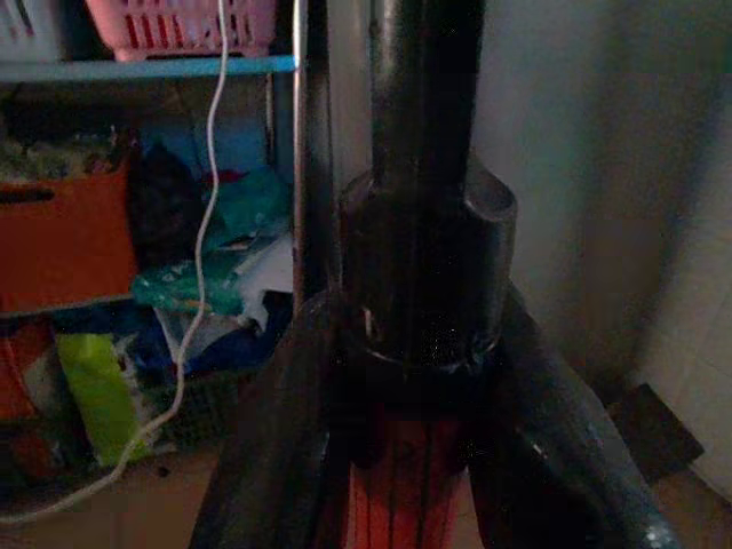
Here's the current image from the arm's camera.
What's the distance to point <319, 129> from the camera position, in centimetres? The camera is 83.8 centimeters from point <319, 129>.
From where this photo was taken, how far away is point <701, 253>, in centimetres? Point <701, 253> sits about 89.0 centimeters away.
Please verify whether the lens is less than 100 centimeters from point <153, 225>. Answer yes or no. yes
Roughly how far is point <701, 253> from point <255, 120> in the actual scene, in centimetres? Best guess: 97.8 centimeters.
